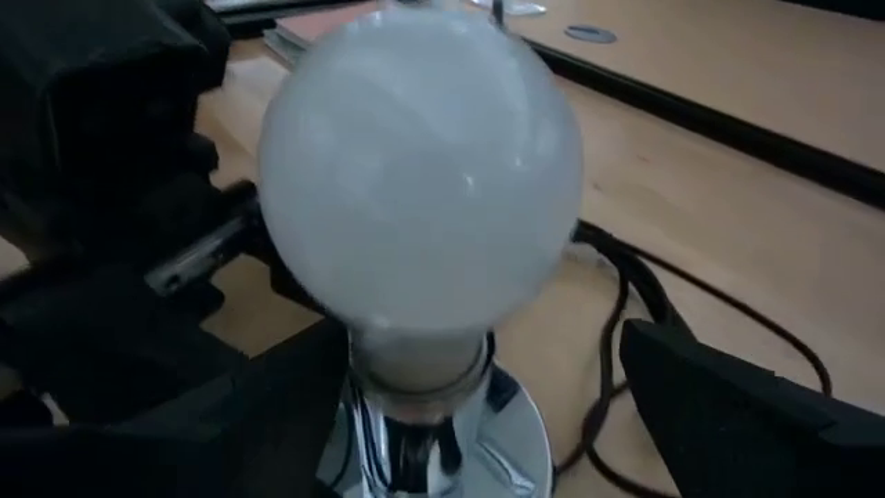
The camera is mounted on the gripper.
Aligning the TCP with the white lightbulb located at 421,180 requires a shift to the left.
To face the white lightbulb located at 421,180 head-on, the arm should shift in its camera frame up.
